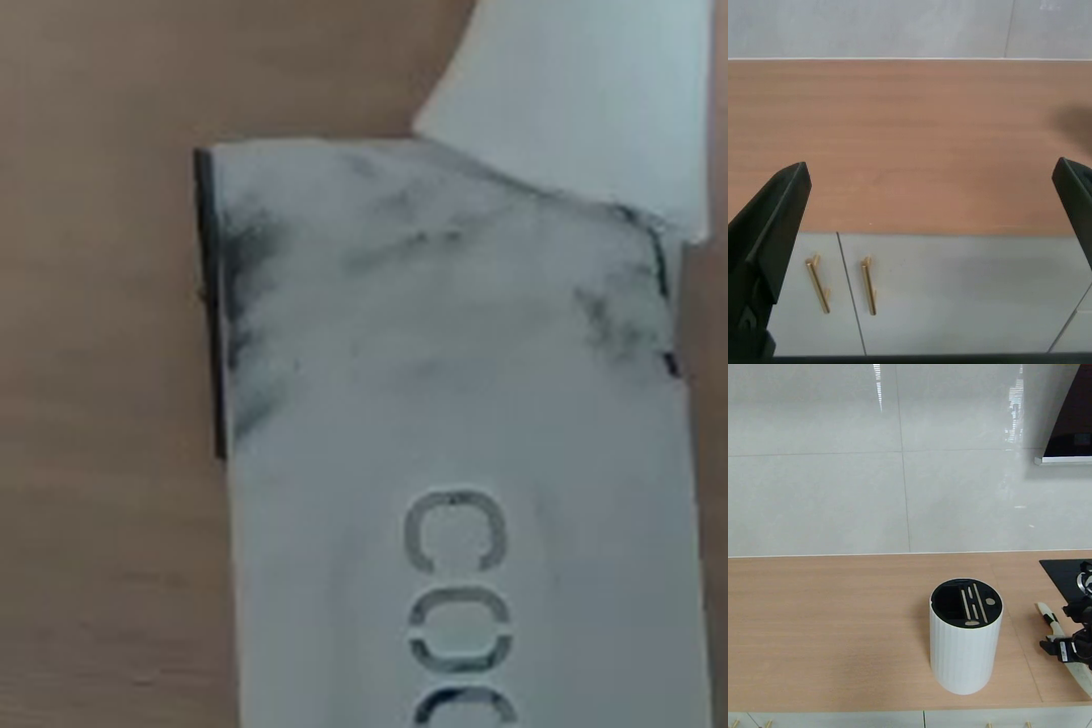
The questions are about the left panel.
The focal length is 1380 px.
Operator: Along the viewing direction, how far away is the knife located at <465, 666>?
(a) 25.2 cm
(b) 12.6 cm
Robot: (b)
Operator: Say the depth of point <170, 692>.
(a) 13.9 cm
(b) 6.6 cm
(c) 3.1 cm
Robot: (a)
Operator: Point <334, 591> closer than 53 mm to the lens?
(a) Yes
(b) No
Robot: (b)
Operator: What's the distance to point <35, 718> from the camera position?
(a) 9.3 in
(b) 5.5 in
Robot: (b)
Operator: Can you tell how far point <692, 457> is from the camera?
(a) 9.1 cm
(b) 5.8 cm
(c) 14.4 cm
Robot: (c)
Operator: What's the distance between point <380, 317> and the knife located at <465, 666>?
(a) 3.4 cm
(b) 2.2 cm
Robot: (a)
